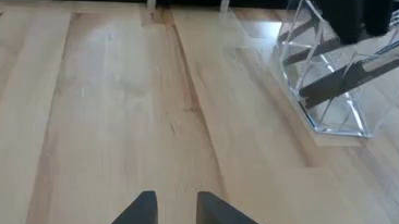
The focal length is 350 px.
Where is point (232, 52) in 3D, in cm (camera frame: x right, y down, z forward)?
(3.7, -6.9, 43.8)

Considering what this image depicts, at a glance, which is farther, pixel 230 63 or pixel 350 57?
pixel 230 63

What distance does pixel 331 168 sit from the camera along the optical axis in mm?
301

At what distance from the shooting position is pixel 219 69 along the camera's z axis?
0.40 meters

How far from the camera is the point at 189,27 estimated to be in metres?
0.48

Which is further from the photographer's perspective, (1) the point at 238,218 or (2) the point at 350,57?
(2) the point at 350,57

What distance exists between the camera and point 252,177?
27.7 centimetres

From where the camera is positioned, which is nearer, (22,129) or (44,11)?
(22,129)

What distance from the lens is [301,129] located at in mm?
337

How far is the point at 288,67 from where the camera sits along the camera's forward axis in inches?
16.35

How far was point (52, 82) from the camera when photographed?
334 millimetres

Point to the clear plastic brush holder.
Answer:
(333, 90)

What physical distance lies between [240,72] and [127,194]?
21.1 centimetres

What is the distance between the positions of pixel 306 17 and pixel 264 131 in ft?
0.48

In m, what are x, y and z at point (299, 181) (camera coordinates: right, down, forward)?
(0.075, 0.054, 0.283)

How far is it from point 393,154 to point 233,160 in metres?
0.14

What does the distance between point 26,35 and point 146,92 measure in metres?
0.17

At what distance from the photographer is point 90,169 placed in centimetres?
25.4
